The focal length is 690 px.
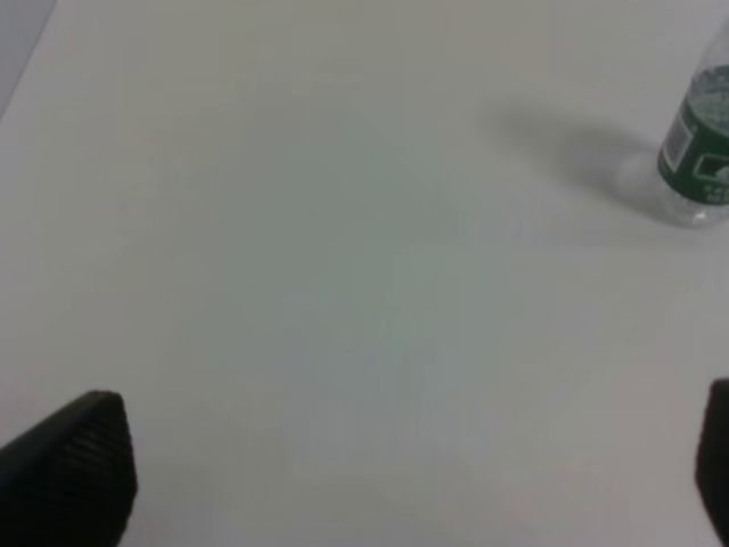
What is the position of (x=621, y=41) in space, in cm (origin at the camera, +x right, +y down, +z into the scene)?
(17.5, -16.4, 49.0)

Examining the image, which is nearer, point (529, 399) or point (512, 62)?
point (529, 399)

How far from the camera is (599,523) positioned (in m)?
0.302

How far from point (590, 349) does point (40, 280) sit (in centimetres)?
29.6

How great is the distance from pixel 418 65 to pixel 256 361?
24.6cm

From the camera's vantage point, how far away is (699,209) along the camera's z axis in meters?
0.378

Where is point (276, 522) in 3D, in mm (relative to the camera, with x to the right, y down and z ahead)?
(-41, 107, 302)

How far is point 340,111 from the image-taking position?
456mm

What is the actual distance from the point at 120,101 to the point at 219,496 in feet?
0.927

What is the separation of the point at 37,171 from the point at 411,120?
0.236 metres

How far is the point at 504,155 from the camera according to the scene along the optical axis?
43.2 centimetres

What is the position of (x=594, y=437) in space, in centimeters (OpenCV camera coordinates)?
(10.4, 7.6, 32.6)

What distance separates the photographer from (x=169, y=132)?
17.63 inches

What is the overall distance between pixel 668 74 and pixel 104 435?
1.508ft

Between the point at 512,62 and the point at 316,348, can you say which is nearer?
the point at 316,348

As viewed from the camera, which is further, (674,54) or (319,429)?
(674,54)

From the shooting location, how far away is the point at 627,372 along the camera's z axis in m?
0.347

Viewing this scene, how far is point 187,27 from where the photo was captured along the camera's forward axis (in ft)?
1.657

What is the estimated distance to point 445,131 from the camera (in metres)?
0.444

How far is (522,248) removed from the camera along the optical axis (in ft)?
1.287

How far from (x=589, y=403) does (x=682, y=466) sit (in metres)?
0.048
